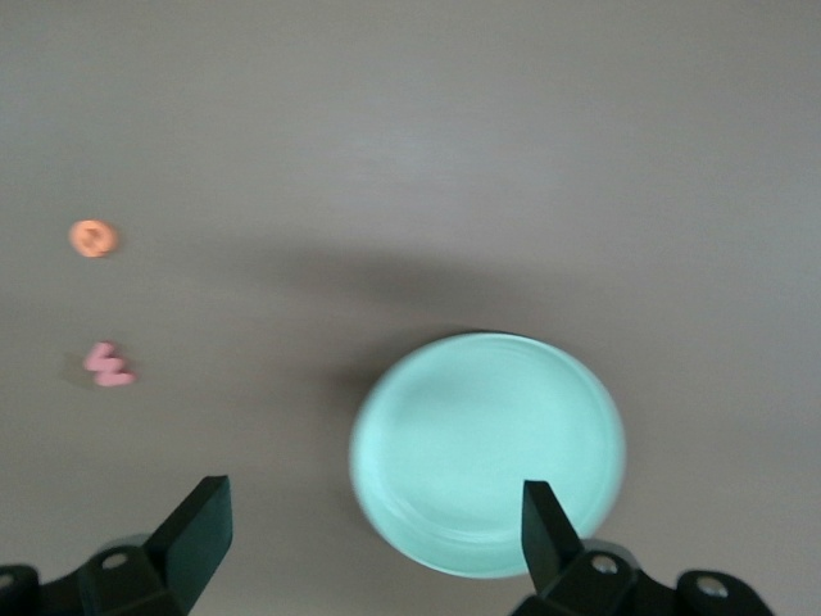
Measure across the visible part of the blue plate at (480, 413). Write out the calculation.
Actual size ≈ 20.1 cm
Edge pixels: (368, 519), (602, 386)
Size in the image = √((602 - 368)² + (519 - 386)²) = 269 px
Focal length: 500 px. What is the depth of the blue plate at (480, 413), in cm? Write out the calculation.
Depth = focal length × actual size / size in the image = 500 × 20.1 / 269 = 37.4 cm
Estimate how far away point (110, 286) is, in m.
0.37
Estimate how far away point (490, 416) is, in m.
0.38
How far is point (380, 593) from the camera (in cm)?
41.7
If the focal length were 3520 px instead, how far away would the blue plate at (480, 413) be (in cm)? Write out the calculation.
Depth = focal length × actual size / size in the image = 3520 × 20.1 / 269 = 263.0 cm
